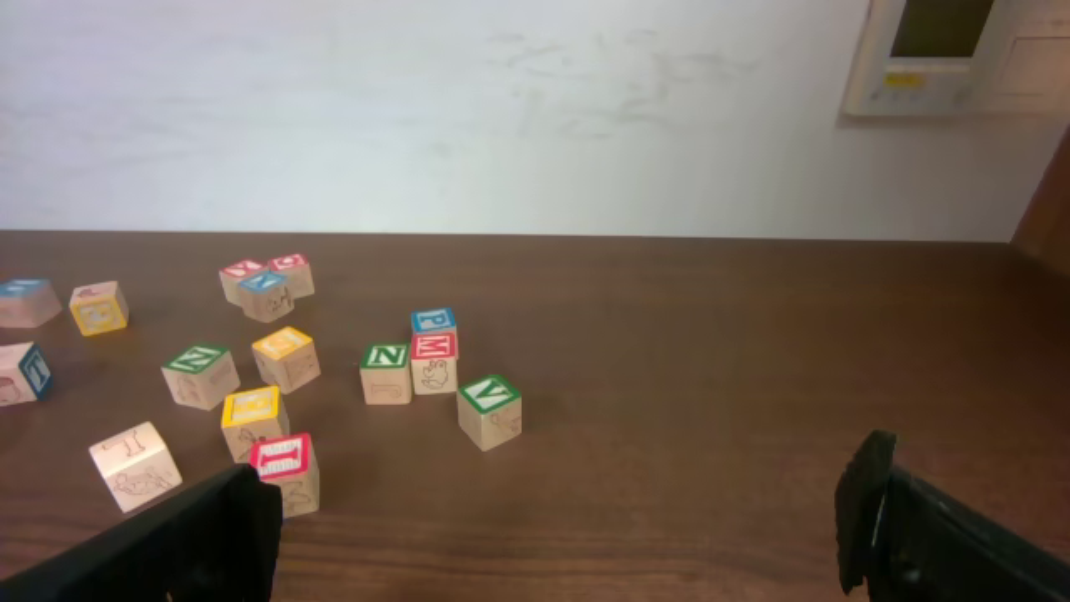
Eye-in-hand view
Which of the image's two halves, right or left, should you print if you want the blue-lettered cube at (264, 298) out of the print?
right

In normalised coordinates running from -1 at the right edge to +1 at the left edge, is the blue-lettered cube at (264, 298)'s horizontal coordinate positive or negative?
positive

Would shoving the ladybug-marked cube at (198, 373) leftward bring it closer to the middle of the picture?
no

Moving the ladybug-marked cube at (198, 373) the greatest distance sideways to touch a side border, which border, right or left, would it touch?
right

